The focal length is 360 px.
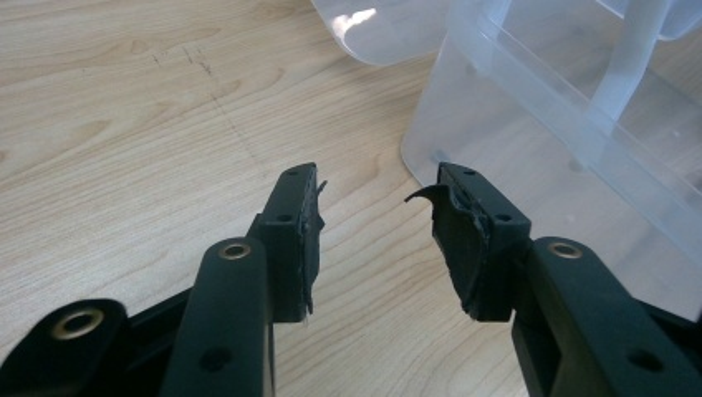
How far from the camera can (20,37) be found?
0.757 ft

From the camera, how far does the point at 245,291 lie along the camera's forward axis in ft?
0.206

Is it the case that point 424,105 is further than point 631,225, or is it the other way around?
point 424,105

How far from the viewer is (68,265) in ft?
0.545

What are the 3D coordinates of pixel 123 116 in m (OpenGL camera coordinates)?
(-0.137, 0.049, -0.214)

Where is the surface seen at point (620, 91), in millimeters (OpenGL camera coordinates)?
(92, 37, -122)

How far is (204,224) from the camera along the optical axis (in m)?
0.189

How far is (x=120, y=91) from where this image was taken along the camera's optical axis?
8.78 inches

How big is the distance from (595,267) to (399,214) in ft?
0.478

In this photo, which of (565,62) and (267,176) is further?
(565,62)

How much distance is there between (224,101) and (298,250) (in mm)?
185

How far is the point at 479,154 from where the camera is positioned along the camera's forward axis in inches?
7.21

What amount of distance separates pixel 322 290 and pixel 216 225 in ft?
0.215

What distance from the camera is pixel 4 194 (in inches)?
7.00

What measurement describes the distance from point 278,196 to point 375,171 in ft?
0.453

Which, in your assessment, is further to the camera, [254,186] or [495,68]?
[254,186]

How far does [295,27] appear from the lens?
28.7 cm

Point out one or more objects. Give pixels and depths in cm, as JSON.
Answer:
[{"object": "box", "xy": [530, 141], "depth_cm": 15.6}]
